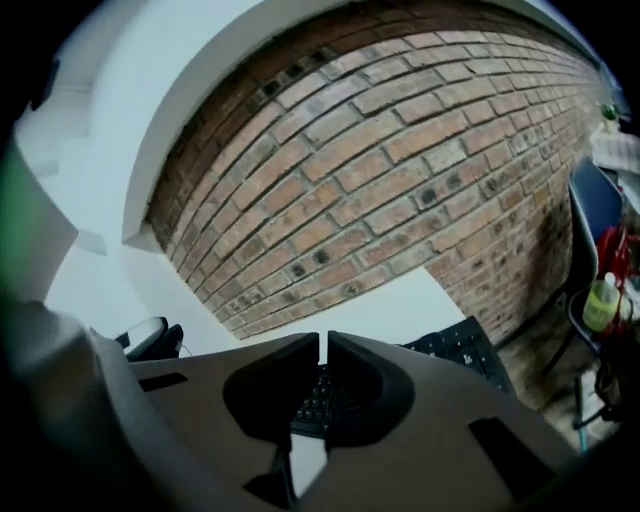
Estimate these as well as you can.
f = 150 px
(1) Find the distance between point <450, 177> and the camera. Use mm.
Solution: Around 294 mm.
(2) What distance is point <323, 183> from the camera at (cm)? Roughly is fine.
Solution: Around 35 cm.
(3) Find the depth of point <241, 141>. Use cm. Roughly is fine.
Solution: Around 33 cm.
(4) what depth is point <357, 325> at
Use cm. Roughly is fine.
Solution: Around 39 cm.
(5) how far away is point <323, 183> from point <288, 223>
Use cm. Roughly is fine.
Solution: Around 14 cm.
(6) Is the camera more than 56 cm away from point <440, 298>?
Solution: No.
